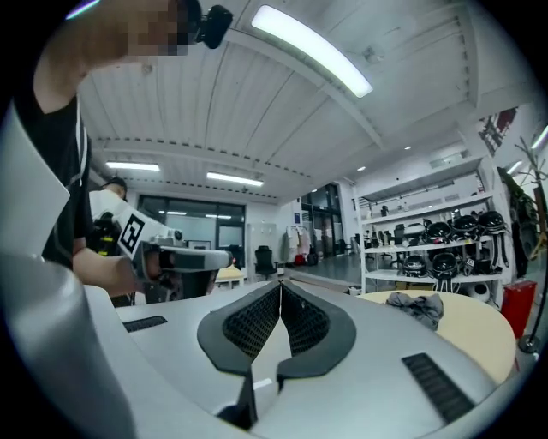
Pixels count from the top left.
<question>Camera-wise, point <227, 161> or point <259, 249>, which is closer? Reply in plain English.</question>
<answer>Measured from the camera, the closer of point <227, 161> and point <259, 249> is point <227, 161>.</answer>
<question>How much is the distance from point <355, 281> to point <297, 119>? Reply in plain English.</question>
<answer>Going straight from point <355, 281> to point <297, 119> covers 3.09 m.</answer>
<question>quick q: point <355, 281> under 5 m from the cam?</question>
<answer>Yep</answer>
<question>How far off is point <297, 119> from whoever took this picture? Reply in plain English.</question>
<answer>From the viewpoint of this photo, point <297, 119> is 1.57 m away.</answer>
